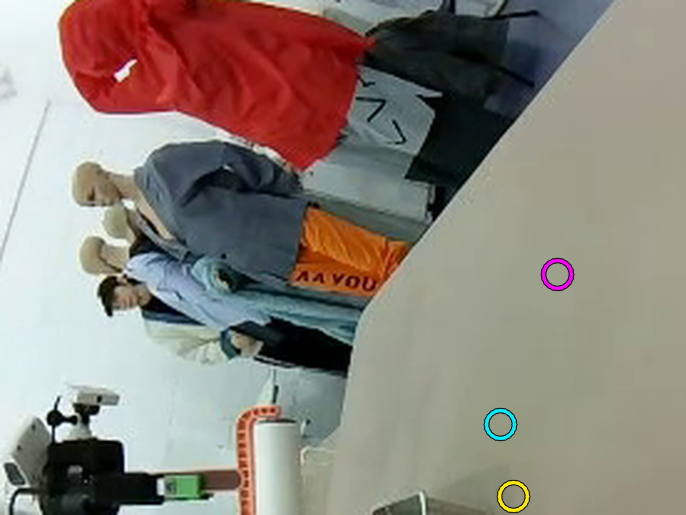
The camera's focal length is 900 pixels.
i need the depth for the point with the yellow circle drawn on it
about 58.9 cm
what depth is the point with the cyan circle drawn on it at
about 65.3 cm
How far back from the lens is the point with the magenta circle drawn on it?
about 61.0 cm
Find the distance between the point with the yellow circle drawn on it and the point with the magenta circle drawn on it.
about 15.6 cm
